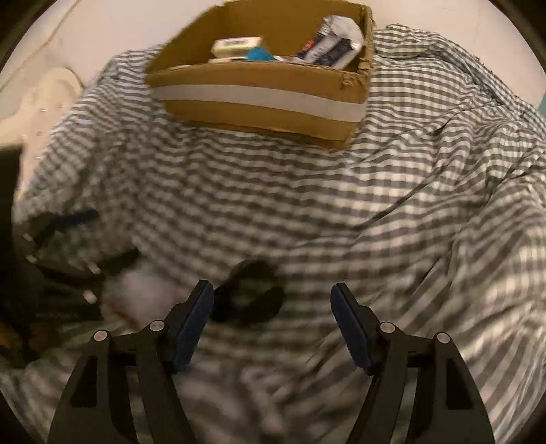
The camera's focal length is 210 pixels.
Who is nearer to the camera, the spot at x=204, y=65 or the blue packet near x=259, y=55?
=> spot at x=204, y=65
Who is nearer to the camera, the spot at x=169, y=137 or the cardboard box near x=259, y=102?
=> cardboard box near x=259, y=102
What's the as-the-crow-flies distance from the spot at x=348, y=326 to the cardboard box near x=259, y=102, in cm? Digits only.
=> 20.8
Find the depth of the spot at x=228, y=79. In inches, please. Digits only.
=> 6.6
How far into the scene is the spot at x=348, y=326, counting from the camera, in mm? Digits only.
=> 83
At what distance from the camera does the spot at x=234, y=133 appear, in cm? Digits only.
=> 24.9
